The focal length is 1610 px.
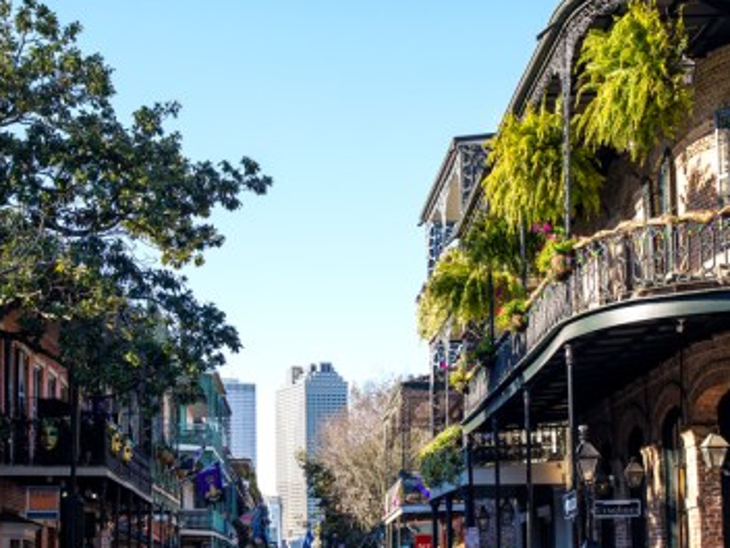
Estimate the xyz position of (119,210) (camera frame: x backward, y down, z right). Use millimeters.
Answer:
(-26753, -1056, -4103)

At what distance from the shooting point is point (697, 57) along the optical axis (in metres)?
22.9

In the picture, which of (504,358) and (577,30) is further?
(504,358)

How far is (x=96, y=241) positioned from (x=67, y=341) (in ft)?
7.76

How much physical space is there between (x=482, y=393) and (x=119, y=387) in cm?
775

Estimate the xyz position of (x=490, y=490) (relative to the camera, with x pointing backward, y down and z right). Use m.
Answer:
(-34.07, 4.59, 2.65)

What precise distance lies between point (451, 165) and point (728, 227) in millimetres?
30783

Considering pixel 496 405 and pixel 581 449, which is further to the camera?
pixel 496 405

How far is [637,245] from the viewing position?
1958 centimetres

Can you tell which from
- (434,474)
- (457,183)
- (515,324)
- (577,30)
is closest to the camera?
(577,30)

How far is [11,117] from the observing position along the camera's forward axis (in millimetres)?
26406

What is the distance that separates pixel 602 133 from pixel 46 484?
1553cm

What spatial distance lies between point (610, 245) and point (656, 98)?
80.7 inches

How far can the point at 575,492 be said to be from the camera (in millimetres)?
20295

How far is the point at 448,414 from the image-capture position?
44736 mm

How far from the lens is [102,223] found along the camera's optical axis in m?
26.9

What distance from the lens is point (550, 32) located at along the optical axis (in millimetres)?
22550

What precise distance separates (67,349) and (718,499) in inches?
404

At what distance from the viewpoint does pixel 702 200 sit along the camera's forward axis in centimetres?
2258

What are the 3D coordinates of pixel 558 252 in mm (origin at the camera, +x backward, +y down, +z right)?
(-21334, -286, 2555)

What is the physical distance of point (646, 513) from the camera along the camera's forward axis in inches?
1003

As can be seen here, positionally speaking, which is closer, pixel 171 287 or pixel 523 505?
pixel 171 287

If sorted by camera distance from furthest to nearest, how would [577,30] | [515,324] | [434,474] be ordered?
[434,474] → [515,324] → [577,30]
